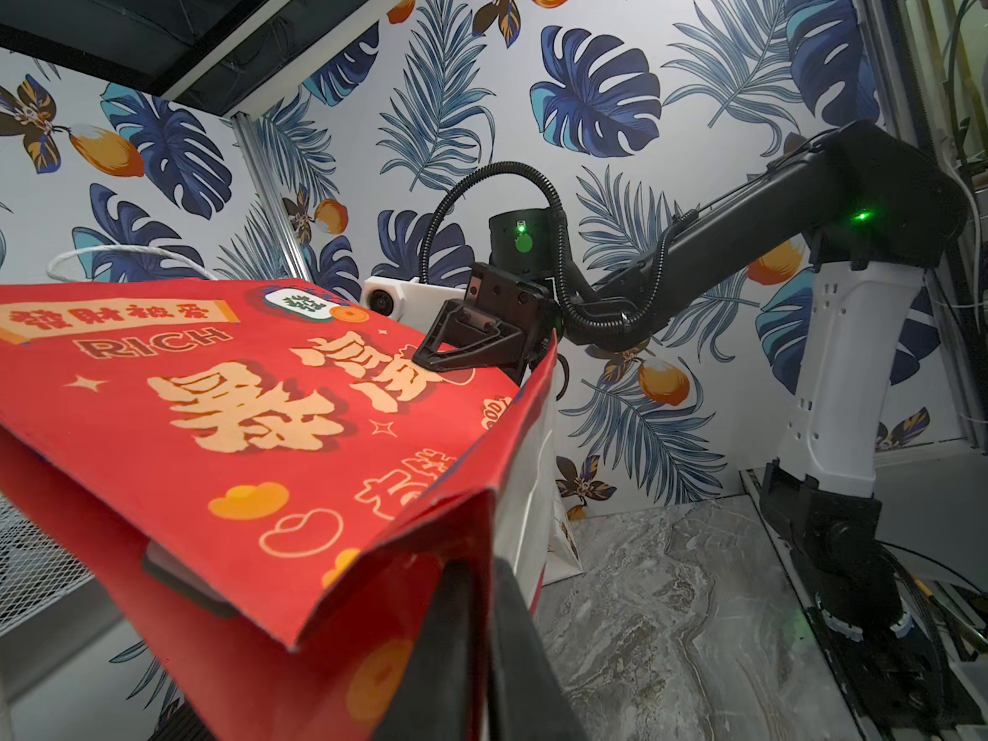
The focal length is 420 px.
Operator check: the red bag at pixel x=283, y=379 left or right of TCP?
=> left
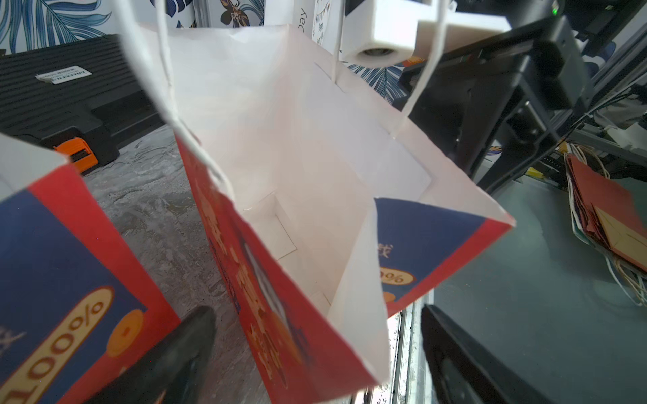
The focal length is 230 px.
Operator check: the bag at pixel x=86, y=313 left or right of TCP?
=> left
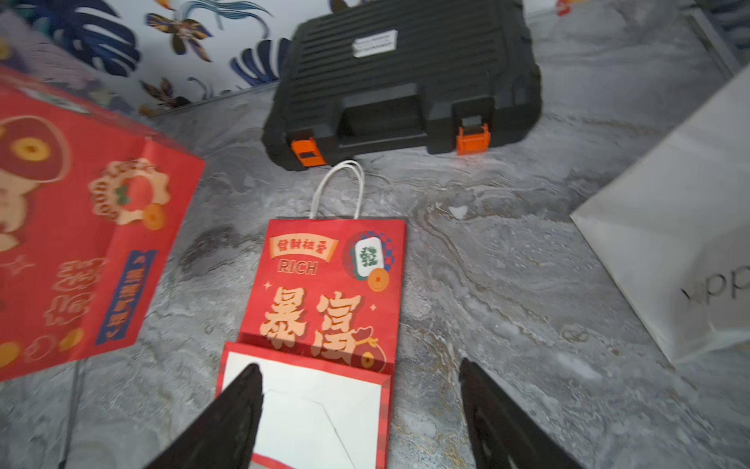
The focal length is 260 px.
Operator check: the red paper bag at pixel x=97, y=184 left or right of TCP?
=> left
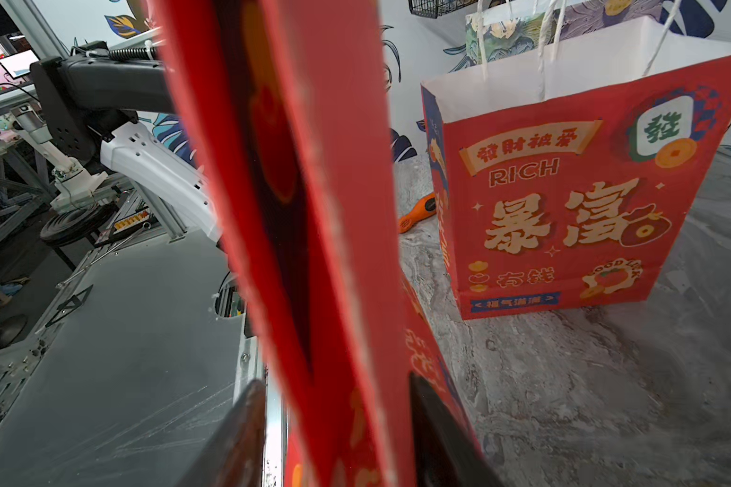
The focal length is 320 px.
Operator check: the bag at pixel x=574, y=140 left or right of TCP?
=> right
